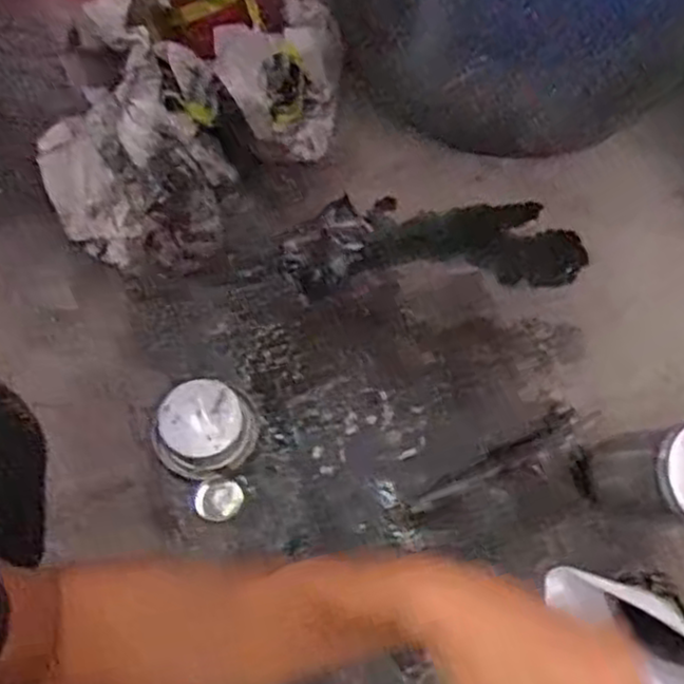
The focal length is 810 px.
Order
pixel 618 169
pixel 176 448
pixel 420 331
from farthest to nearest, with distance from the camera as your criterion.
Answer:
pixel 618 169, pixel 420 331, pixel 176 448

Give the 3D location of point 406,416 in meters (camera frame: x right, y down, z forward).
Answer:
(0.065, 0.074, 0.811)

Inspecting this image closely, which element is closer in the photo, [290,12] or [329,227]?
[329,227]

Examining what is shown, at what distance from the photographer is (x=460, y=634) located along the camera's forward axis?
336 mm

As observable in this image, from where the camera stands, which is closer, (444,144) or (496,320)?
(496,320)

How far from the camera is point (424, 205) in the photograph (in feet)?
3.404

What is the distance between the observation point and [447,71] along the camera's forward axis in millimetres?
853

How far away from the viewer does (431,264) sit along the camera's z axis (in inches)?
35.38

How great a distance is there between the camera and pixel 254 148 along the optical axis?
0.914 m

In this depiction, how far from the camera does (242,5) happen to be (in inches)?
38.09

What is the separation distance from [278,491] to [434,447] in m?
0.157

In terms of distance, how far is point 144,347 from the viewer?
88.9 centimetres

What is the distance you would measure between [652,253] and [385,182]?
1.073ft

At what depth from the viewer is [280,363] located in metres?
0.862

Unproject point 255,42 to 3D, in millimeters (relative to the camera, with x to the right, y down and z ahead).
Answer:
(-107, -371, 1002)

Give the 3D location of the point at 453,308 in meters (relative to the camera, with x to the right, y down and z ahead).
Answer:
(0.120, -0.036, 0.872)

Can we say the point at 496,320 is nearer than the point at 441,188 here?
Yes

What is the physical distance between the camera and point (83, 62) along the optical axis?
0.930 metres

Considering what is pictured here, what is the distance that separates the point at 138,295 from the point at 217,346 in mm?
107

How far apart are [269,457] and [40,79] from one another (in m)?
0.557

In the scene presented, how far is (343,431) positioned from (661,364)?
33.2cm

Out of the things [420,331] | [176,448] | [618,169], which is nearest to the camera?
[176,448]

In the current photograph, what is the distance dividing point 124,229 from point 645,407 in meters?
0.563
